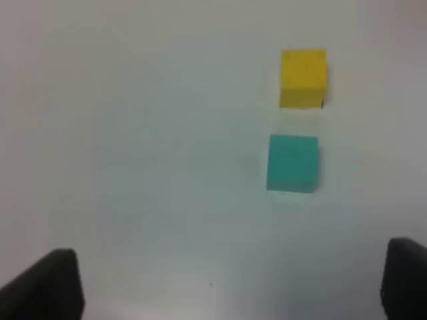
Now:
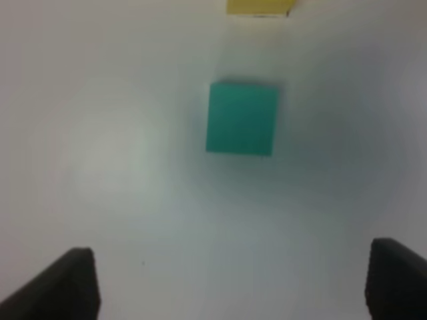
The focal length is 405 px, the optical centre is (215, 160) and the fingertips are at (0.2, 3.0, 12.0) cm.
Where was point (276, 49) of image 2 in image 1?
[315, 126]
